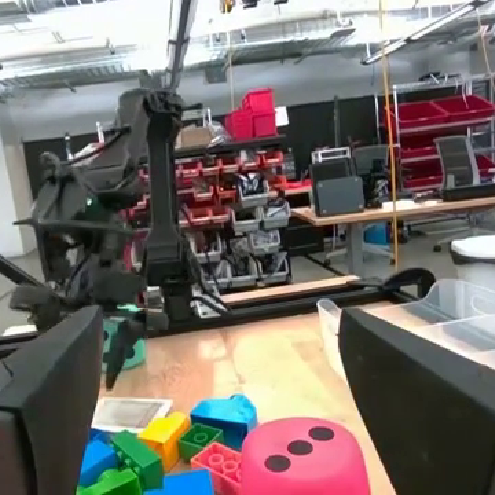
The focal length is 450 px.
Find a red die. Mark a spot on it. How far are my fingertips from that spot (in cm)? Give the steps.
Where the fingertips would meet: pixel (227, 325), depth ≈ 10.9 cm
Red die: pixel (301, 453), depth ≈ 28.6 cm
Forward = object depth - fingertip depth = 28.6 - 10.9 = 17.7 cm
Right of the fingertips ≈ 6.6 cm
Down from the fingertips ≈ 11.3 cm
Total distance = √(forward² + right² + down²) = √(17.7² + 6.6² + 11.3²) = 22.0 cm
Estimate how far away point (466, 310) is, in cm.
55.2
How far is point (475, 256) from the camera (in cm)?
190.0
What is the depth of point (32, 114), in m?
5.065
